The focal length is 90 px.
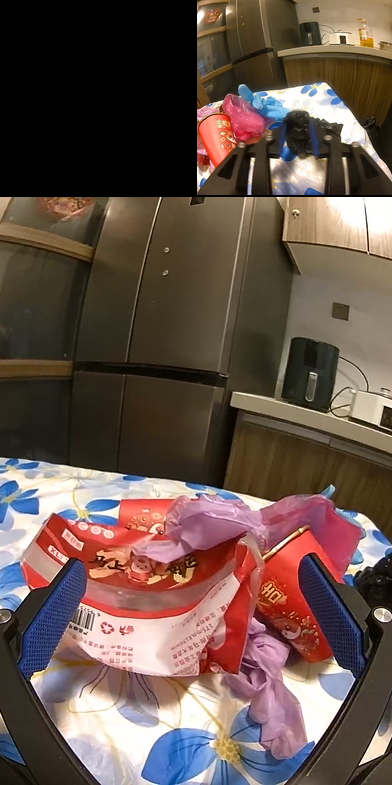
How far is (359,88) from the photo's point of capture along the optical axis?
0.572 m

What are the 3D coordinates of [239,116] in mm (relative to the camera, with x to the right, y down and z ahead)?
(-87, 29, 126)

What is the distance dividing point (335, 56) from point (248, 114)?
2.062 ft

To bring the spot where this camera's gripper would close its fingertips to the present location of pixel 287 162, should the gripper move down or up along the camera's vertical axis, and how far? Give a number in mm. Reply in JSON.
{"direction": "down", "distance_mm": 59}

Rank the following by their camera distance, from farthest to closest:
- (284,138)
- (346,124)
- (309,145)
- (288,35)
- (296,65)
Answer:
(288,35) > (296,65) > (346,124) > (309,145) > (284,138)

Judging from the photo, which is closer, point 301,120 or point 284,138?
point 284,138

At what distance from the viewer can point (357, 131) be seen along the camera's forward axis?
14.1 cm

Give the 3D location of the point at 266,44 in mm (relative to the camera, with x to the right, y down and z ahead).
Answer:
(-219, -407, 606)

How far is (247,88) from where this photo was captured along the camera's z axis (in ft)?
0.516

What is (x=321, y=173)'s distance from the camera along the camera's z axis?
0.300 ft

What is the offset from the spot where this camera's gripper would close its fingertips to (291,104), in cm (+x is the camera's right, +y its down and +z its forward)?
(-1.4, -1.6, 14.4)

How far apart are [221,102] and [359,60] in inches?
33.72

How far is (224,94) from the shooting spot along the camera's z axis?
0.986m

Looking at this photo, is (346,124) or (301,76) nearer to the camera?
(346,124)

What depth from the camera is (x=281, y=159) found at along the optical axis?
0.389 feet

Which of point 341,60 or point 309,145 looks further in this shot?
point 341,60

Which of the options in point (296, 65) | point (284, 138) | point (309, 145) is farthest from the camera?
point (296, 65)

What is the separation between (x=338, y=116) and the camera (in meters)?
0.191

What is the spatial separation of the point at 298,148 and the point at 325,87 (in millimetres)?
245

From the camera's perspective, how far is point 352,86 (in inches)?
23.29

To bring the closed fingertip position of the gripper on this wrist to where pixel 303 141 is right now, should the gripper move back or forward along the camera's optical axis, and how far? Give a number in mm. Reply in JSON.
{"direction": "back", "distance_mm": 20}

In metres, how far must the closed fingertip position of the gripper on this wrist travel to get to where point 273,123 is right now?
0.085

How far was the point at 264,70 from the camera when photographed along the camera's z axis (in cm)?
73.4

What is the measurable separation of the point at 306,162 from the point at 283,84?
784 mm

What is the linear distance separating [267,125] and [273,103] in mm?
51

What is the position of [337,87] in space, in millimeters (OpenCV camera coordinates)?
(332, -78, 656)

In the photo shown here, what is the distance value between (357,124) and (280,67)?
75.0 cm
